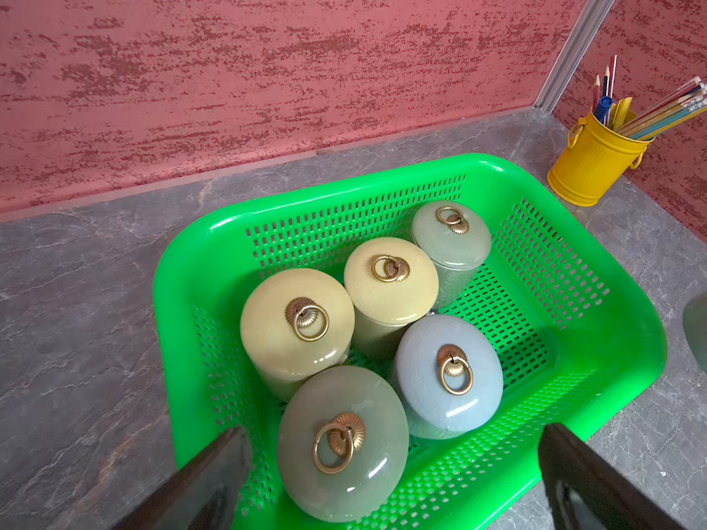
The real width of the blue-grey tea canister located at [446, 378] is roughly 8.0 cm.
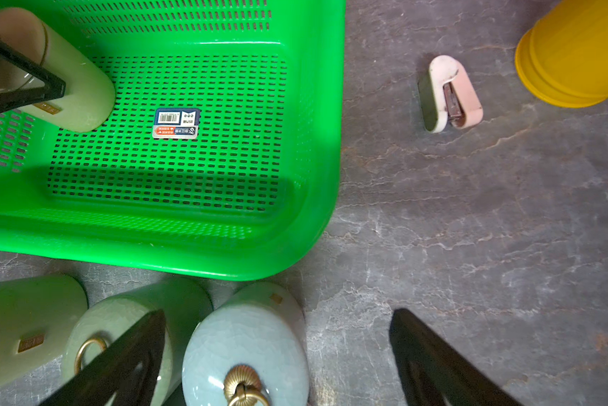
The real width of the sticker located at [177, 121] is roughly 3.4 cm.
